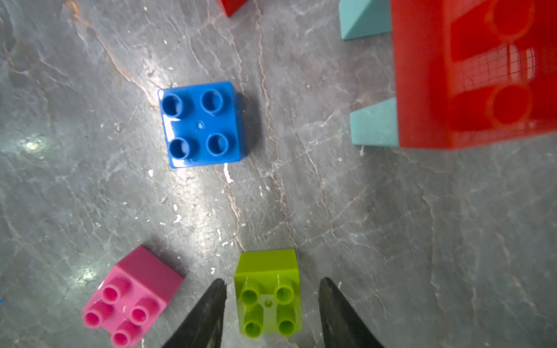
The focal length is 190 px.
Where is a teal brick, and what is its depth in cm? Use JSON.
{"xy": [374, 122], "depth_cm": 7.7}
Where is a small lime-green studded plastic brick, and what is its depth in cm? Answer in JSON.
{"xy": [267, 273], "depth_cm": 9.2}
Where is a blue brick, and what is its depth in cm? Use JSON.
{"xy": [200, 110], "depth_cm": 8.2}
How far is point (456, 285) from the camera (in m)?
0.11
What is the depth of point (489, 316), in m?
0.12
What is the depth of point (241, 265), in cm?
10.0
